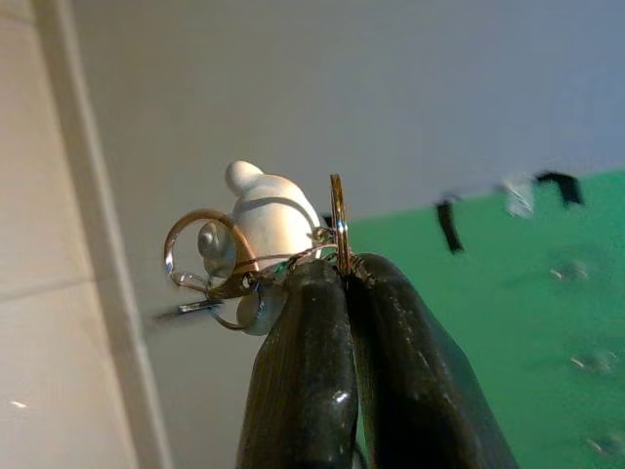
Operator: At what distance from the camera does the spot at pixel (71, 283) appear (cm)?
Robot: 76.5
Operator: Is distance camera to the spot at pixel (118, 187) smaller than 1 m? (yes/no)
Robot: Yes
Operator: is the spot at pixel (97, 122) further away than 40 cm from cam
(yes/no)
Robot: Yes
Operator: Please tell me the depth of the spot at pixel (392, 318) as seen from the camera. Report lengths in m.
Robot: 0.066
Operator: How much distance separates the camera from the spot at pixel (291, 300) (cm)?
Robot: 7.2
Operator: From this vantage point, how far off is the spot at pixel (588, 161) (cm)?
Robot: 36.9
